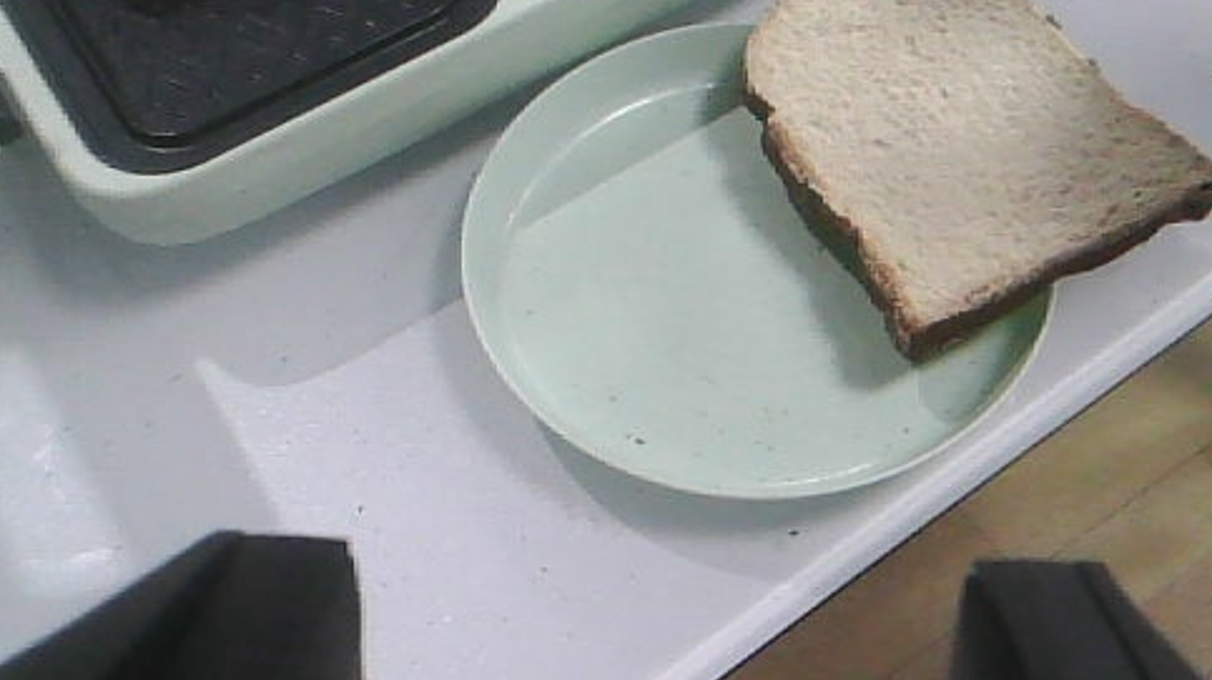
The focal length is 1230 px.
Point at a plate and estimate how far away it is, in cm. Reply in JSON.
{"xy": [658, 304], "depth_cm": 39.1}
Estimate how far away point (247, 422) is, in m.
0.377
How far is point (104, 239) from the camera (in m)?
0.414
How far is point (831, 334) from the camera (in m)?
0.384
